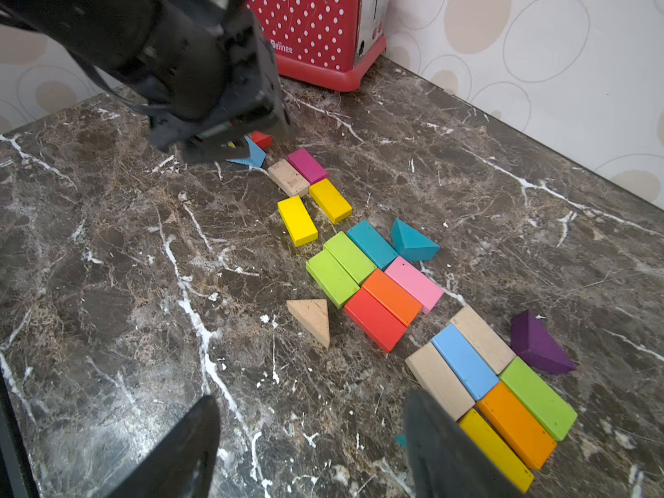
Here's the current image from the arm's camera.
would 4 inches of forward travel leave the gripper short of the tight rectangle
Yep
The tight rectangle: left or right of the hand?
right
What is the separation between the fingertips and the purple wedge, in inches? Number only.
10.6
